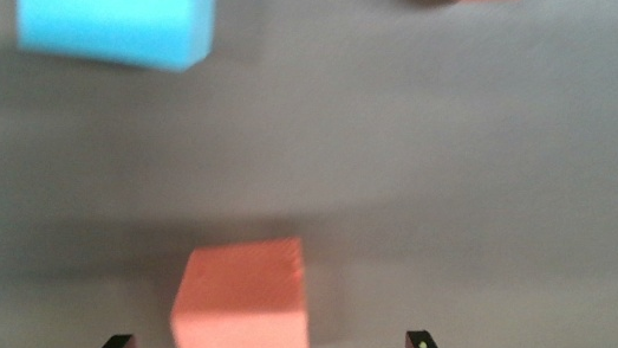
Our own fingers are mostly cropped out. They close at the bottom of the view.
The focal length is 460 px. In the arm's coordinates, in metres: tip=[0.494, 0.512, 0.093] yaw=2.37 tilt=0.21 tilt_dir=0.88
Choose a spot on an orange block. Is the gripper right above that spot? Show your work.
Orange block: pixel (242, 326)
Spot straight below the gripper: (278, 226)
Error right in the image ≈ -0.014 m
Error up in the image ≈ -0.018 m
Image right, in the arm's axes = (cos(yaw), sin(yaw)) = (cos(2.37), sin(2.37)) = (-0.717, 0.697)
Image up, in the arm's axes = (-sin(yaw), cos(yaw)) = (-0.697, -0.717)
Move = error right * image right + error up * image up = -0.014 * (-0.717, 0.697) + (-0.018) * (-0.697, -0.717) = (0.023, 0.003) m
Goal = tip + move = (0.494, 0.512) + (0.023, 0.003) = (0.517, 0.515) m
Length of the move = sqrt(0.023^2 + 0.003^2) = 0.023 m
Lined up (within 0.02 m)? 0.023 >= 0.02, so no
